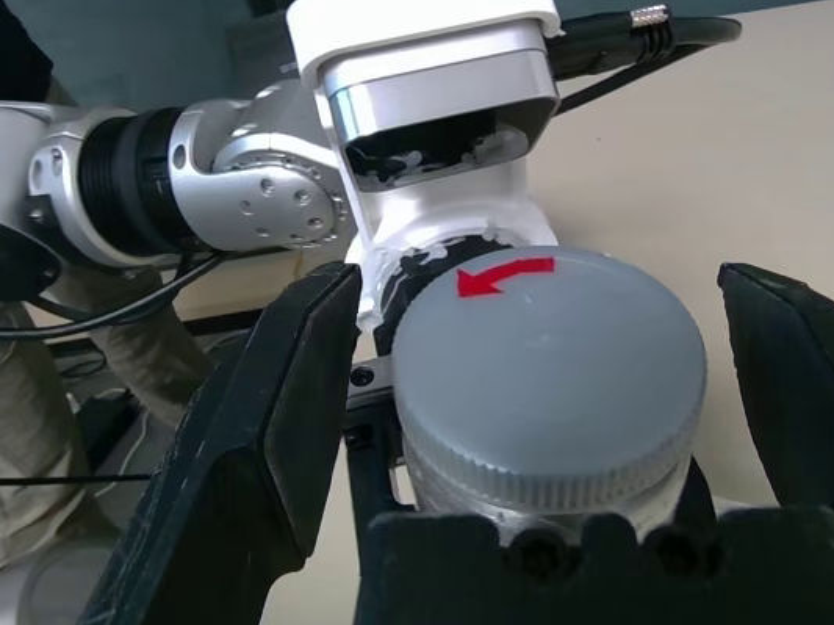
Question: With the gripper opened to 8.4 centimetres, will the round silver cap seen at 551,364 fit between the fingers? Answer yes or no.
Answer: yes

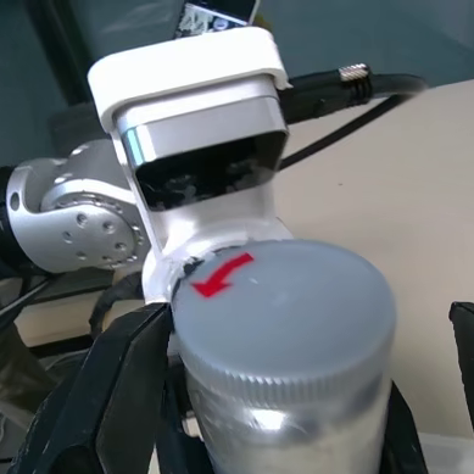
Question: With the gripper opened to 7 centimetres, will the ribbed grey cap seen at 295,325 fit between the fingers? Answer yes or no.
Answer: yes

